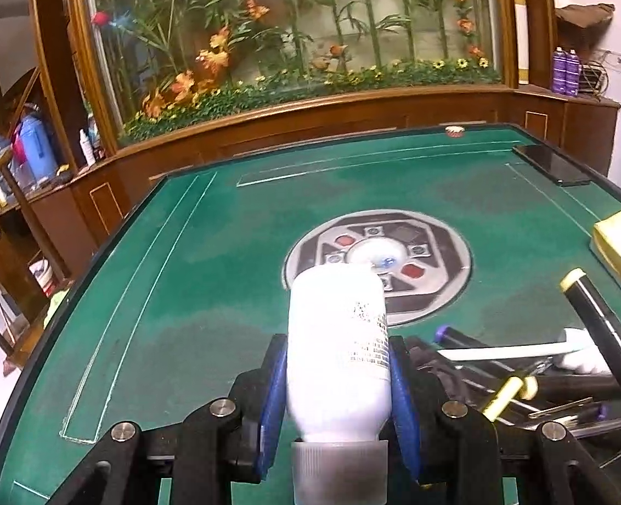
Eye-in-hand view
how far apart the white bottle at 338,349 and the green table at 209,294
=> 10.8 in.
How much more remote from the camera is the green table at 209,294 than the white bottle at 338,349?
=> 9.8 in.
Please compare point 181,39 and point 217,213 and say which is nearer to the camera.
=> Point 217,213.
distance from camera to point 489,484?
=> 1.8 in.
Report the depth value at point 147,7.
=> 39.5 in.
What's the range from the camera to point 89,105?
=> 45.9 in.
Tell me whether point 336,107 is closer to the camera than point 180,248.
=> Nope.
